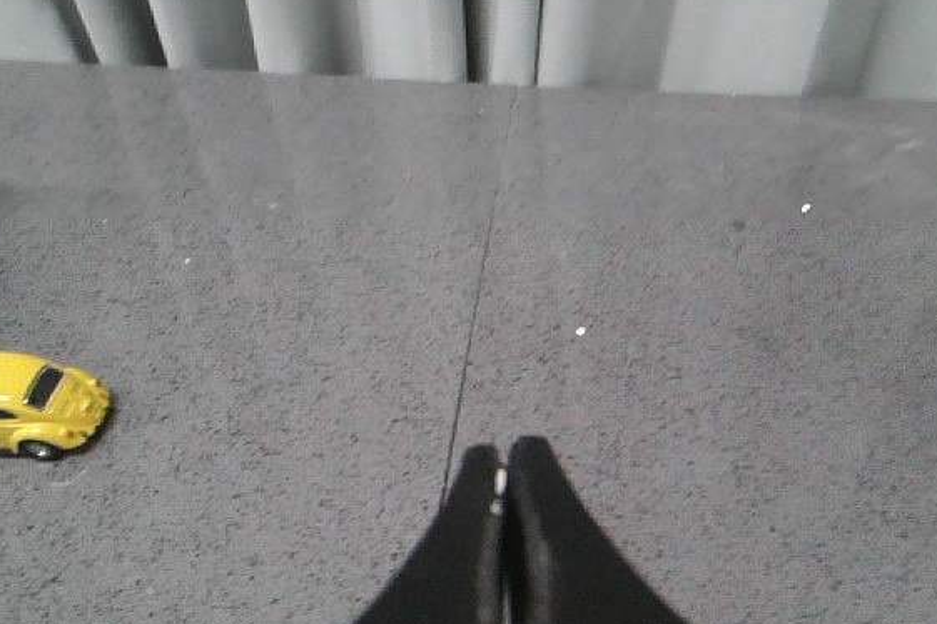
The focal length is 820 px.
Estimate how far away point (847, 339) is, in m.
0.476
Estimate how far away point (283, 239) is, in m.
0.547
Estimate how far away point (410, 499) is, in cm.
39.5
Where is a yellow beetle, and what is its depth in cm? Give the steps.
Location: (37, 407)
Opposite edges: (27, 454), (45, 358)
Size in the image = √((45 - 27)² + (454 - 358)²) = 98 px
Actual size ≈ 4.7 cm
Distance from the camera = focal length × actual size / size in the image = 820 × 4.7 / 98 = 39.3 cm
